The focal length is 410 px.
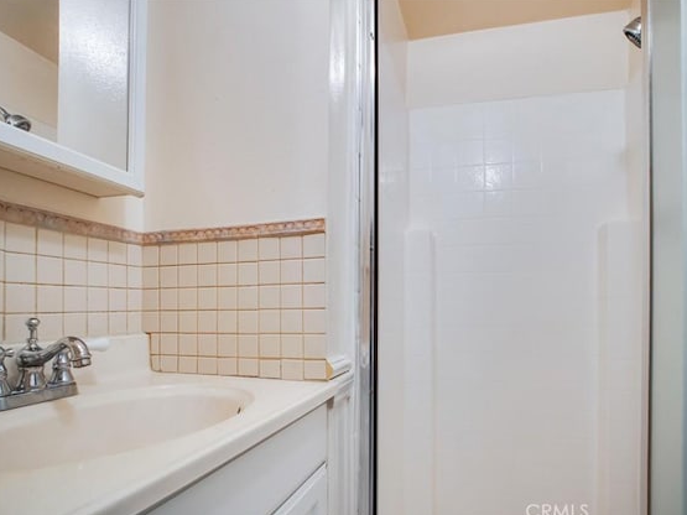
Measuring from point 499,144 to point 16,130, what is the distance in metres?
1.57

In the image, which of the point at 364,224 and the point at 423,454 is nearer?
the point at 364,224

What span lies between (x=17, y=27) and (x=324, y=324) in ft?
2.55

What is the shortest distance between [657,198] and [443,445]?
4.72ft

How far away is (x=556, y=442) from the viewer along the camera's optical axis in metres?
1.54

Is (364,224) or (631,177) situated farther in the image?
(631,177)

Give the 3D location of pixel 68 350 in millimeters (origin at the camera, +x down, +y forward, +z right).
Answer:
(162, 736, -475)

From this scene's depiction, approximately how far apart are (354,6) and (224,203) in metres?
0.57

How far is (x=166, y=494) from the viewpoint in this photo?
40cm

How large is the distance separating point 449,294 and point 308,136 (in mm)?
1031

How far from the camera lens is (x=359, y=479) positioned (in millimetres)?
992

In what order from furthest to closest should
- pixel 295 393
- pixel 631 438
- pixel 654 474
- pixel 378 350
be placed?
pixel 631 438, pixel 378 350, pixel 295 393, pixel 654 474

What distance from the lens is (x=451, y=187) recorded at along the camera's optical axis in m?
1.73

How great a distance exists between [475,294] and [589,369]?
506 millimetres

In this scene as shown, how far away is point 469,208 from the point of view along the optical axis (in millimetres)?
1699

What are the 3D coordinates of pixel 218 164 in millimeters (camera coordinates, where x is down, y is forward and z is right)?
(-223, 995, -296)

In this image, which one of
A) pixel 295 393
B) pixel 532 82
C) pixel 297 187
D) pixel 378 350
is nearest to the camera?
pixel 295 393

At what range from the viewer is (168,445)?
48 cm

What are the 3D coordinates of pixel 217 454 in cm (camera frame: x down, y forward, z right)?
(22, 47, -14)

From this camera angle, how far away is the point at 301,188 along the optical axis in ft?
3.02

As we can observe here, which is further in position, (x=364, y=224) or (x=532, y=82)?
(x=532, y=82)

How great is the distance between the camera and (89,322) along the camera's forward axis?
0.90m

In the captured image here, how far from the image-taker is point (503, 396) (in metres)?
1.61
